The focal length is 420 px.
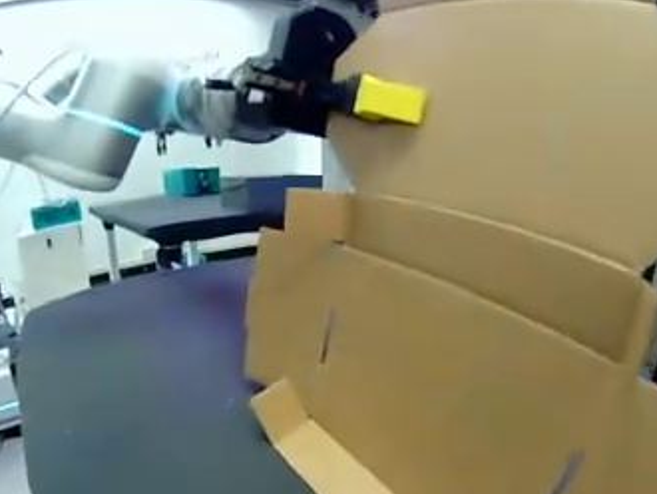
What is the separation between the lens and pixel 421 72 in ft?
0.800

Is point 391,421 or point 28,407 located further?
point 28,407

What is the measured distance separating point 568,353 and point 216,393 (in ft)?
1.007

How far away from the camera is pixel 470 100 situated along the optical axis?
217 mm

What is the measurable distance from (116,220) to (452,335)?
5.421 ft

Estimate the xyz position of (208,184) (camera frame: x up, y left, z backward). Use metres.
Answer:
(0.363, 0.637, -2.217)

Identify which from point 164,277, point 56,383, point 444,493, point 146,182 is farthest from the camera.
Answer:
point 146,182

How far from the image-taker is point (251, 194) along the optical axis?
4.779 ft

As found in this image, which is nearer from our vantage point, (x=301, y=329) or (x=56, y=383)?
(x=301, y=329)

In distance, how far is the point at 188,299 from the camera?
604 millimetres

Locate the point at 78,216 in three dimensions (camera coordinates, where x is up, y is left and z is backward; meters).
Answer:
(0.295, 1.608, -2.418)

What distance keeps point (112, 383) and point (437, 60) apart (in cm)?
39.9

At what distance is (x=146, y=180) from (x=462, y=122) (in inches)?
121.97

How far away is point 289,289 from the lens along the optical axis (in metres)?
0.329

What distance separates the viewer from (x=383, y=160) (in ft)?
0.881

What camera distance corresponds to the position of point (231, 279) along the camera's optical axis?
70.5 cm

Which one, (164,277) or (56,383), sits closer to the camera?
(56,383)

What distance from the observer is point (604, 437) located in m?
0.141

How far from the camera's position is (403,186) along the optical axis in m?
0.256

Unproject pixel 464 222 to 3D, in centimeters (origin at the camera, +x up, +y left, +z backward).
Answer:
(1.6, -7.2, -21.4)

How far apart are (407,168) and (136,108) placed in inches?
11.84

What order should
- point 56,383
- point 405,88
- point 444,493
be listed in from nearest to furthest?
point 444,493 < point 405,88 < point 56,383

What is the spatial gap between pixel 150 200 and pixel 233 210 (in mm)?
800
